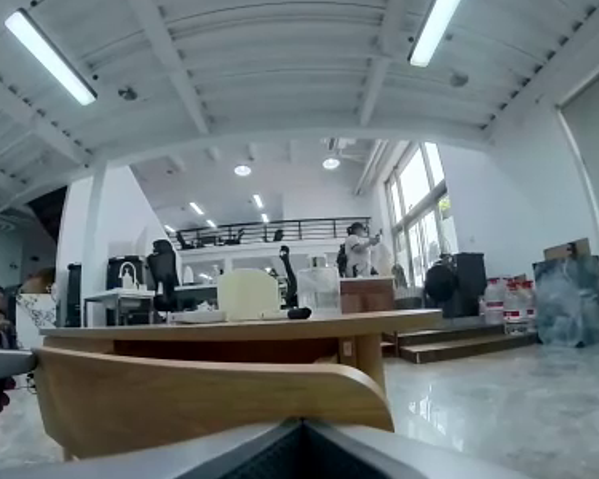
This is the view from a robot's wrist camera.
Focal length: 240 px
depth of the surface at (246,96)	2744 millimeters.
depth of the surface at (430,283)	2877 millimeters.
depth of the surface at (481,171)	3378 millimeters.
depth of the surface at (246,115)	3049 millimeters.
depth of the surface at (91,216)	2632 millimeters.
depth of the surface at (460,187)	3957 millimeters.
